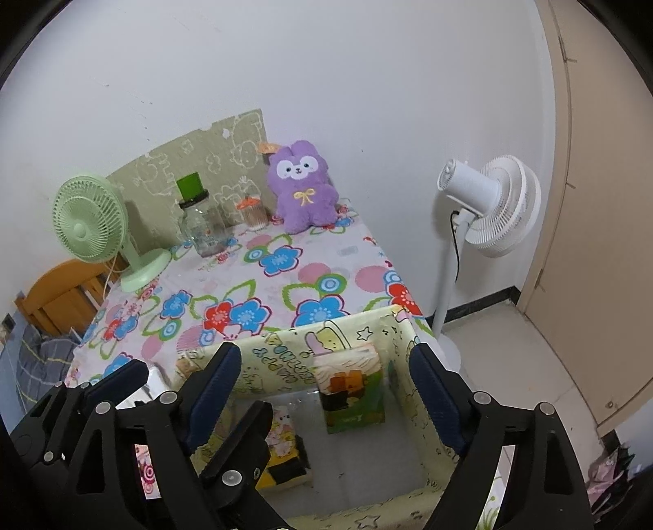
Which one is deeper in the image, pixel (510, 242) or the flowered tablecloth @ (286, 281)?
pixel (510, 242)
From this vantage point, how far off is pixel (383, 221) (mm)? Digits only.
714
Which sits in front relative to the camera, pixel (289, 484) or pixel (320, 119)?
pixel (289, 484)
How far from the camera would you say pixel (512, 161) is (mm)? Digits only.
447
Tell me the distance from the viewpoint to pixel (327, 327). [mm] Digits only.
190
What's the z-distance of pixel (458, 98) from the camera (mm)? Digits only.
502
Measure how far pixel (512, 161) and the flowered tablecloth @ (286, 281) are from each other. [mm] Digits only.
613
